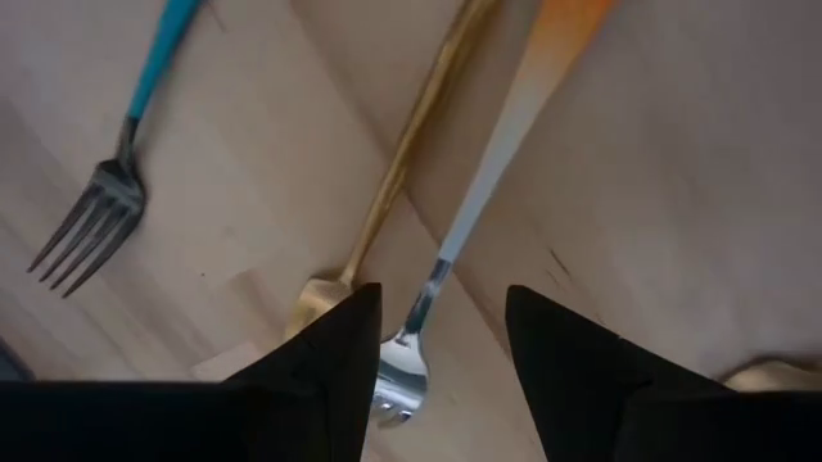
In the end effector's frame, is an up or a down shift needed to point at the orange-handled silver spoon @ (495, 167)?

up

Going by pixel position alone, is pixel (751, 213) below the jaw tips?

no

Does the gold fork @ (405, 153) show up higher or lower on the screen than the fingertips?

higher

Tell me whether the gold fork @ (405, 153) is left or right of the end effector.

left

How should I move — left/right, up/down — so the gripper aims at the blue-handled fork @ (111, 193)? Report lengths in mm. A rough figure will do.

left: 123mm / up: 18mm

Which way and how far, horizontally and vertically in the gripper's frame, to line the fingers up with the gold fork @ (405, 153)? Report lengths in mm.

left: 13mm / up: 36mm

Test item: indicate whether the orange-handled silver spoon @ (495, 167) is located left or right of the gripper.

right

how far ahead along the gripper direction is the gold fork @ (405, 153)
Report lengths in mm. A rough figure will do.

30mm

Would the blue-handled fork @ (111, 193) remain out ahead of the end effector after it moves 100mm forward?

no

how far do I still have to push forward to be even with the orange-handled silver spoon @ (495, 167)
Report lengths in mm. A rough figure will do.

20mm

